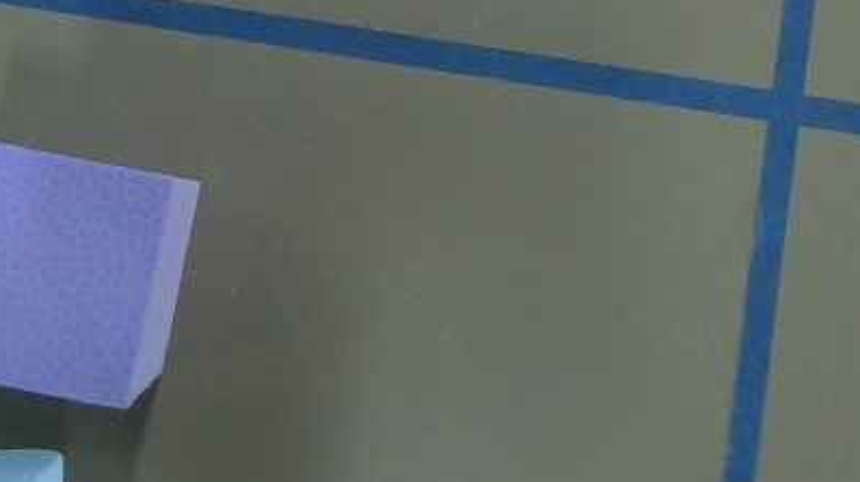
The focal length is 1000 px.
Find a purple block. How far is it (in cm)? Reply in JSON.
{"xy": [48, 282], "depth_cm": 25.7}
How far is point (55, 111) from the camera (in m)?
0.32
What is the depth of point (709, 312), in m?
0.32
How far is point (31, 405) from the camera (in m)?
0.32
